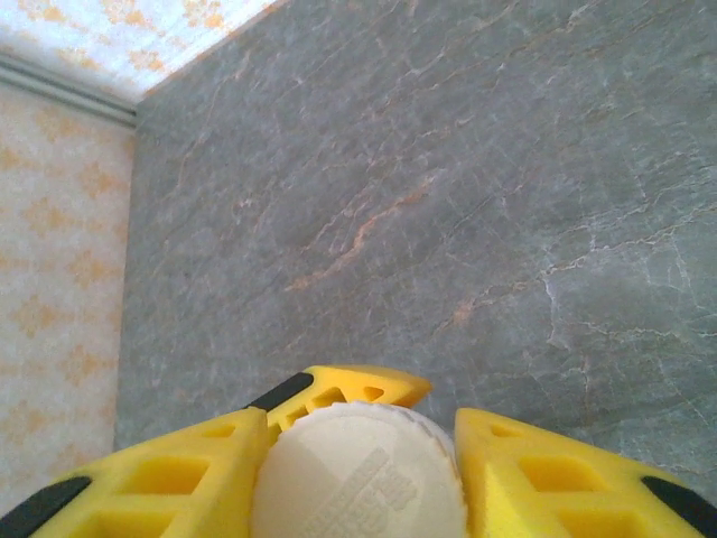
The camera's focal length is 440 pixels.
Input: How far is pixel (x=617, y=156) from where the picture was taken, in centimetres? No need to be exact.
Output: 26 centimetres
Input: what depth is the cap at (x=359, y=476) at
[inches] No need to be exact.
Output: 3 inches
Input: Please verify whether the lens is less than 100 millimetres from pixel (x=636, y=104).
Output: no
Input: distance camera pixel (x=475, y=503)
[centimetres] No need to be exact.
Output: 8 centimetres
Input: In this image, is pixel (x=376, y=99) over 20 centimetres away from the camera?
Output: yes
